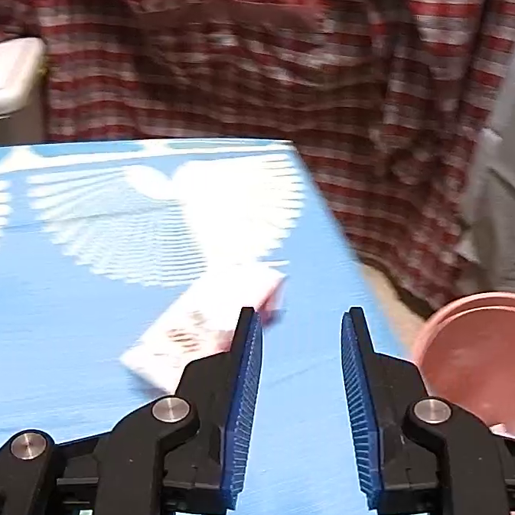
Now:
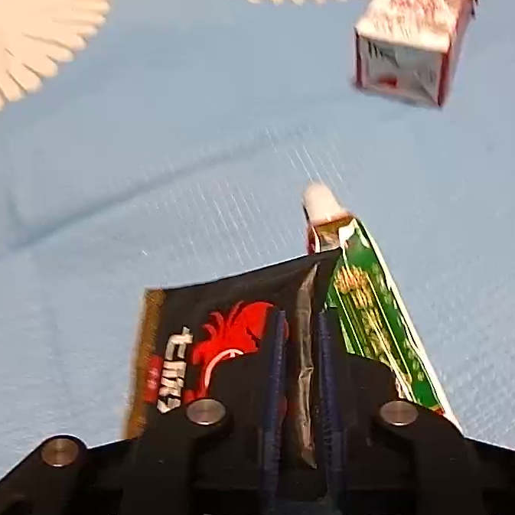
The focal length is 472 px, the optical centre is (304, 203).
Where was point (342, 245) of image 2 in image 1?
hidden
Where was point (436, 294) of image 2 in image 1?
out of view
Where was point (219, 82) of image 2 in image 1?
[41, 358]
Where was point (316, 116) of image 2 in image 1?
[93, 410]
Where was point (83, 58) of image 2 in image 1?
out of view
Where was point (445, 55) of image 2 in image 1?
hidden
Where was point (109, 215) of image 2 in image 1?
out of view
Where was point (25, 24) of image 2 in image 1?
out of view
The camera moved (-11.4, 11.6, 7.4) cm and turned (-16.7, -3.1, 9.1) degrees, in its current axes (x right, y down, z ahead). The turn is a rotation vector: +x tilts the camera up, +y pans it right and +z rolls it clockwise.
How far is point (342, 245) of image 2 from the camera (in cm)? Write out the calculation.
Same point in image 1: hidden, so can't triangulate
Estimated depth ≈ 18.6 cm
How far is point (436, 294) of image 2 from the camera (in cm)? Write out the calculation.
Same point in image 1: out of view, so can't triangulate
Estimated depth ≈ 17.6 cm
